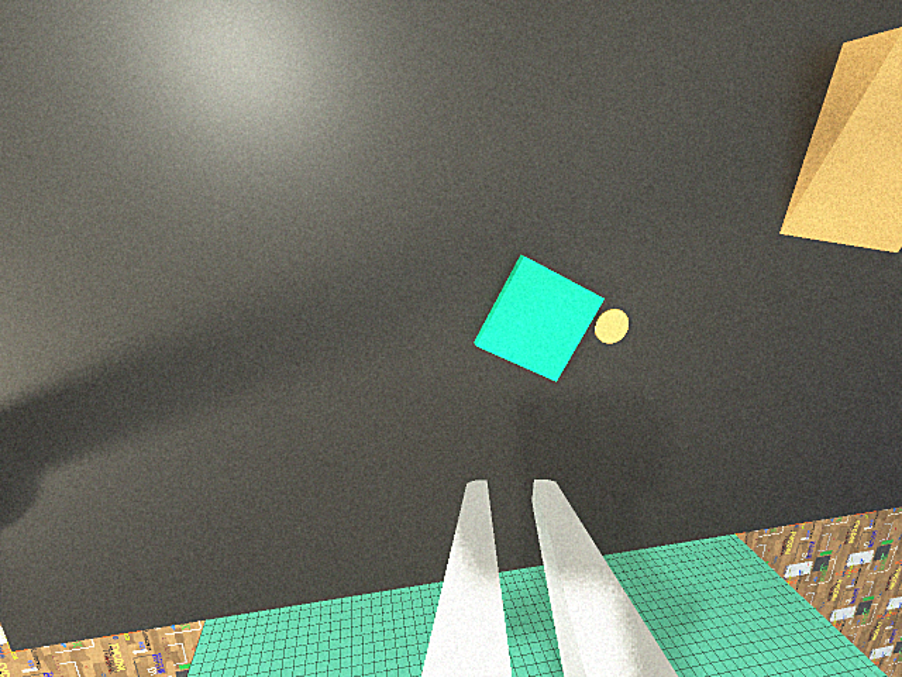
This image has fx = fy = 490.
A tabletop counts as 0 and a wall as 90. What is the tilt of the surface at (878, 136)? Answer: 17 degrees
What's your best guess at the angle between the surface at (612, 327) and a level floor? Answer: 0 degrees
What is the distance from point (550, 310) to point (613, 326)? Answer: 5.0 centimetres
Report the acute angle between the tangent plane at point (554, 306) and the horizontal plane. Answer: 0 degrees
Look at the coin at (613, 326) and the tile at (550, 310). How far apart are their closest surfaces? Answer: 0.7 centimetres
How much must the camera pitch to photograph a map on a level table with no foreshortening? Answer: 21 degrees
